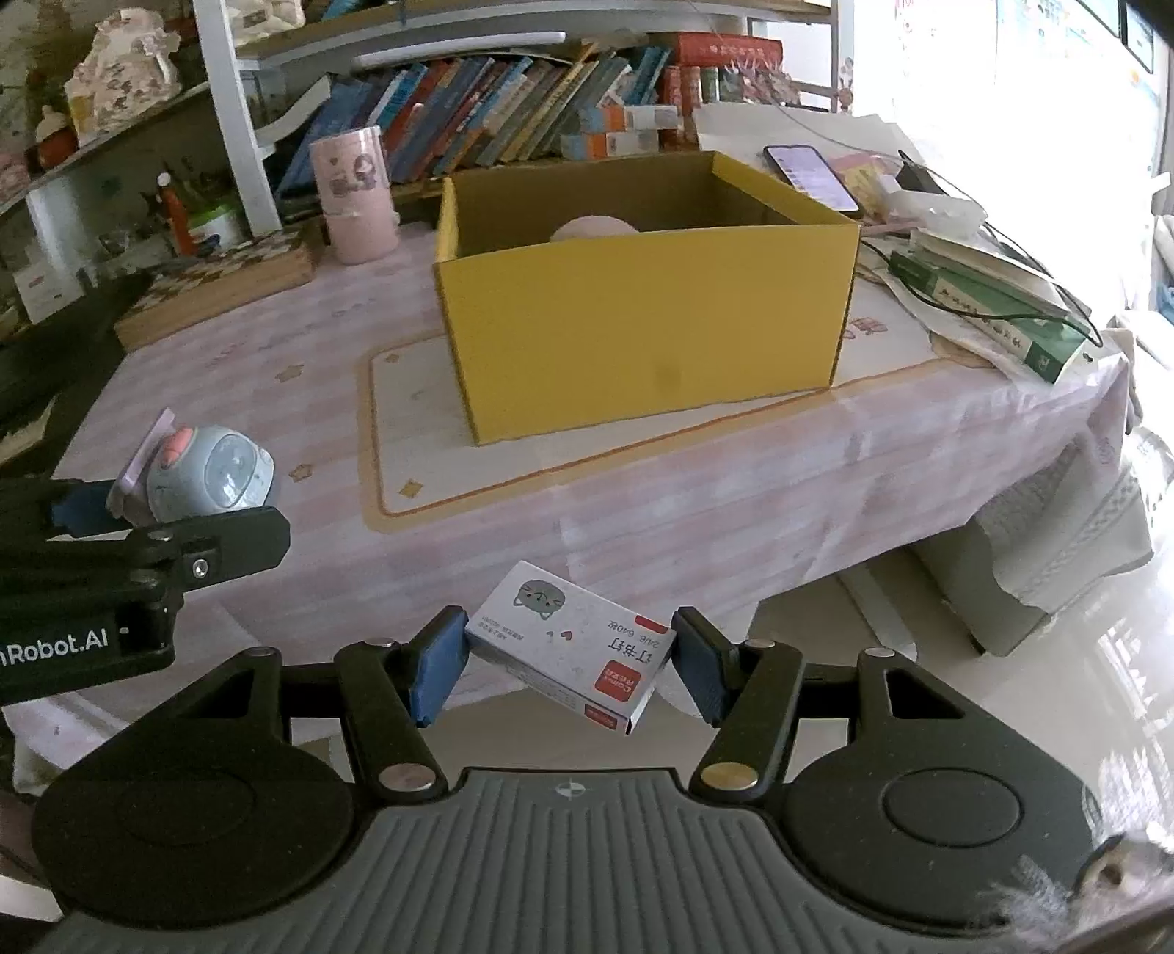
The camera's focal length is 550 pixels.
### Is this statement false or true: the small white staple box @ <580, 646> is smaller than the pink cylindrical holder @ <356, 195> in real life?
true

### If you could just squeeze the small white staple box @ <580, 646> through an opening, would the pink cylindrical holder @ <356, 195> make it through that same opening?
no

### Suppose the photo fades out column by column, beginning on the right. Is the pink cylindrical holder @ <356, 195> gone before the middle of the picture?
no

